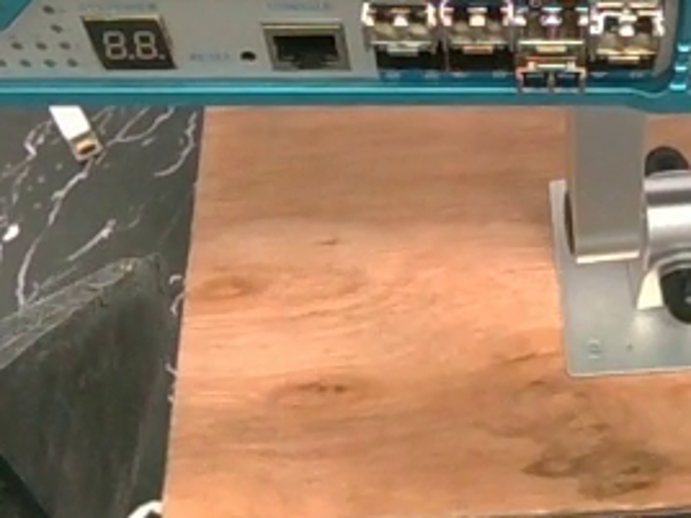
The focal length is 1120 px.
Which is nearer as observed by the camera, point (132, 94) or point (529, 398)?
point (132, 94)

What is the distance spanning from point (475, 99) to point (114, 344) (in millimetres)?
118

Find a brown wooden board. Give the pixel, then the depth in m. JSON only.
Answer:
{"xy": [467, 323], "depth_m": 0.506}

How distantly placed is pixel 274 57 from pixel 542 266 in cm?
30.3

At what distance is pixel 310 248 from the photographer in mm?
531

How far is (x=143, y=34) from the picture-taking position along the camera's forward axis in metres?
0.23

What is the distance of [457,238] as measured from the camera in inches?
20.66

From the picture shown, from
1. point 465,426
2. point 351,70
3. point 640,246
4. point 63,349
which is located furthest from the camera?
point 465,426

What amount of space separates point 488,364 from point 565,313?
4.2cm

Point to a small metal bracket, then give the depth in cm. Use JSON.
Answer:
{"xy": [663, 271], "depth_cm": 45.6}

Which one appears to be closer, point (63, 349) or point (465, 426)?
point (63, 349)

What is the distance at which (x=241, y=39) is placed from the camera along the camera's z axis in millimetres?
230

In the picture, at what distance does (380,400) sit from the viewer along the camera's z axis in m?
0.49

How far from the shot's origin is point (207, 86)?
9.53 inches

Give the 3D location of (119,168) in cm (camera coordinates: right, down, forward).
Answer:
(-10.9, -4.6, 58.0)

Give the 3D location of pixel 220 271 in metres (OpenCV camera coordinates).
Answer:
(-0.055, 0.005, 0.532)

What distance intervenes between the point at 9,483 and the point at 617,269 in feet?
1.39

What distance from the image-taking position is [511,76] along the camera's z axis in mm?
228

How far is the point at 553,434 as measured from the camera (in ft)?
1.57
